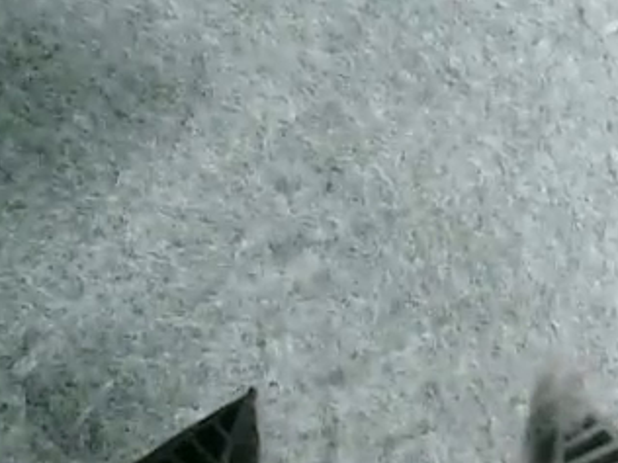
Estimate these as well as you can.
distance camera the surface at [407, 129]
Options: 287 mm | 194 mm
287 mm

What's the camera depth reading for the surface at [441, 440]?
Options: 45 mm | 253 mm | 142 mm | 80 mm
253 mm

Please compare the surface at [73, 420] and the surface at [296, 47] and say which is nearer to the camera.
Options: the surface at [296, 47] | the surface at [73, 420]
the surface at [73, 420]

